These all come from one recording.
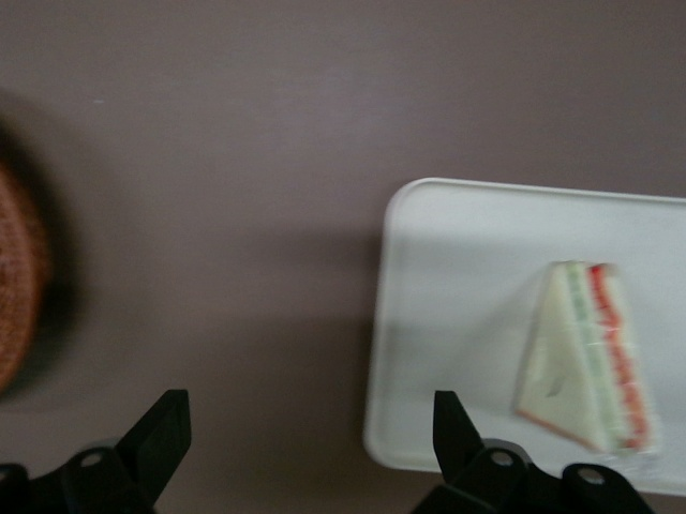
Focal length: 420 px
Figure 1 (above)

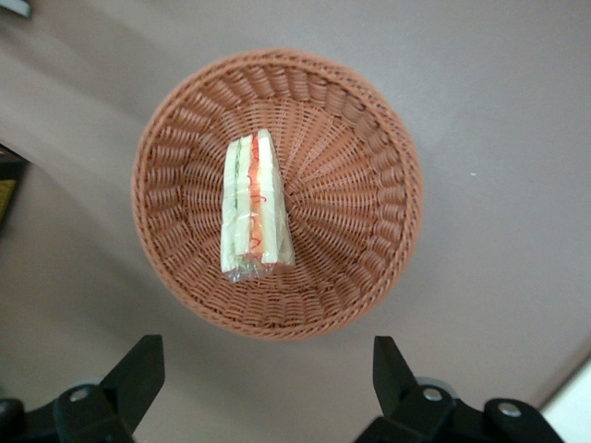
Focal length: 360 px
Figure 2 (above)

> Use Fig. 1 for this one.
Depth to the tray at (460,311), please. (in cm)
35.9 centimetres
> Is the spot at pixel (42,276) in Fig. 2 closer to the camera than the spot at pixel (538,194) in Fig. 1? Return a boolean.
False
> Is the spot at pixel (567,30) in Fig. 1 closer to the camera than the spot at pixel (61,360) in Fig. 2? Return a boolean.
True
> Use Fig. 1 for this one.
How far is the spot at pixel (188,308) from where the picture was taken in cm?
37.0 centimetres
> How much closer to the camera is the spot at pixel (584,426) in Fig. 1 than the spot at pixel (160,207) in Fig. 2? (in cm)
9.1 centimetres
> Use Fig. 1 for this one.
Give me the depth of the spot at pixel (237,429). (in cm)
39.5 centimetres
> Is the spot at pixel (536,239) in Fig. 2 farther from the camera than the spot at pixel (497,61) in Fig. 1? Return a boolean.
True
